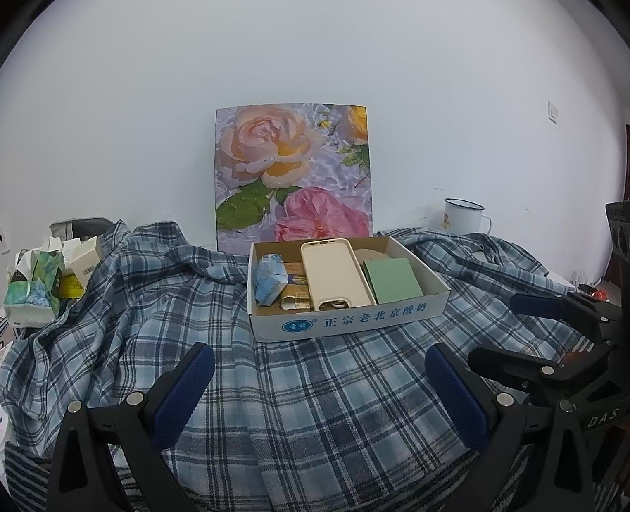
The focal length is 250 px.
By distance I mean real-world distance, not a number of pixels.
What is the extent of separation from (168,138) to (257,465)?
55.4 centimetres

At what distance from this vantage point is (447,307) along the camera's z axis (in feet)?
1.016

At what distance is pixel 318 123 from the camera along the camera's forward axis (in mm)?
440

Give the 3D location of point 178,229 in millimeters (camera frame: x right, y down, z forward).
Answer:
(-248, -50, 416)

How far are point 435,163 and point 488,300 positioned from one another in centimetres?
42.0

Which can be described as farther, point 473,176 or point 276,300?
point 473,176

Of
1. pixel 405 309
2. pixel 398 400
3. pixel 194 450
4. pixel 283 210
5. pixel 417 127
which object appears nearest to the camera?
pixel 194 450

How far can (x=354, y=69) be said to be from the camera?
0.451 m

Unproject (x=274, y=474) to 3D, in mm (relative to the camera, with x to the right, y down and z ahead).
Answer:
(-28, 144, 121)

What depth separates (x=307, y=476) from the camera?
0.126 m

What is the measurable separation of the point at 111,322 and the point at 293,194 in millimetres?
359

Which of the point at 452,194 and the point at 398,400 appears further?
the point at 452,194

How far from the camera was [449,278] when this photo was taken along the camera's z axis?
35.2 cm

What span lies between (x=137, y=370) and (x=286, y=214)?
346 mm

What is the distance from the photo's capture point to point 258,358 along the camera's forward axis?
236mm

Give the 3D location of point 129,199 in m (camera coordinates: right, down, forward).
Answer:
(-0.409, -0.131, 0.442)

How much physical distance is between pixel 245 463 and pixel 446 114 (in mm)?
771

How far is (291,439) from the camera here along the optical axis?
0.510ft

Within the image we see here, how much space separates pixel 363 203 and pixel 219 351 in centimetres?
36.1

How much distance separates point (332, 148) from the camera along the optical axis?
450 mm

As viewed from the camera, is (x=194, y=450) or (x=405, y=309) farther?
(x=405, y=309)

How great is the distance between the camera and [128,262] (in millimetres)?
299

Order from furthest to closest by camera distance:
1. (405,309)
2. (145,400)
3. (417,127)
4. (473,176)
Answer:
(473,176) → (417,127) → (405,309) → (145,400)
